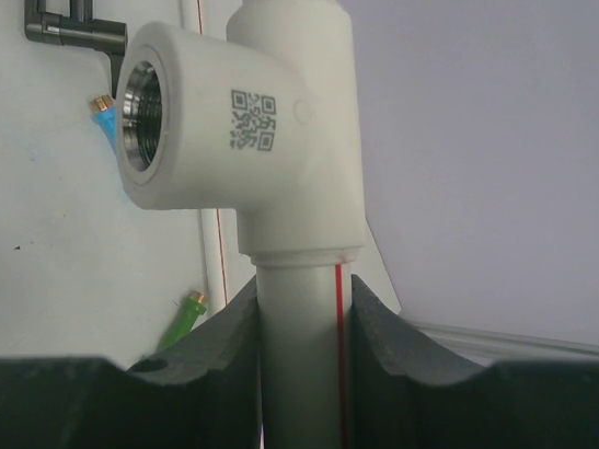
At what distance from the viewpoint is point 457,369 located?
6.8 centimetres

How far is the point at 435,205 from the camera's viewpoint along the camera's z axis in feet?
2.10

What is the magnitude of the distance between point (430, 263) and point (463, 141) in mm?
220

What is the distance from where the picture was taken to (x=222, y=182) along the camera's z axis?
0.09 metres

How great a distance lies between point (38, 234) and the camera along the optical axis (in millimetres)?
405

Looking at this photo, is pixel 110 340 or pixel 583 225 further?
pixel 583 225

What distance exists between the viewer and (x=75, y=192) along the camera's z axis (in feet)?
1.41

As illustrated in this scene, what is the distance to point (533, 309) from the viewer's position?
61.9 cm

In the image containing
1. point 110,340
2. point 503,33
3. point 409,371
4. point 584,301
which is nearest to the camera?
point 409,371

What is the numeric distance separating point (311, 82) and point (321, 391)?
76mm

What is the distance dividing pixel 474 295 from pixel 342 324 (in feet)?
2.08

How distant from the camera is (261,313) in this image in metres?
0.11

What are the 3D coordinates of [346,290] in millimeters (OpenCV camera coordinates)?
(12, 17, 111)

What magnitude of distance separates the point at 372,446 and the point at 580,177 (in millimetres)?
534

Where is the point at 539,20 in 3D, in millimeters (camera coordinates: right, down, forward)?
(255, -217, 447)

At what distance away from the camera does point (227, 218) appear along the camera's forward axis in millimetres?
543

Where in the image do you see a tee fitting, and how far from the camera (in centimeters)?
(233, 117), 8.6 centimeters
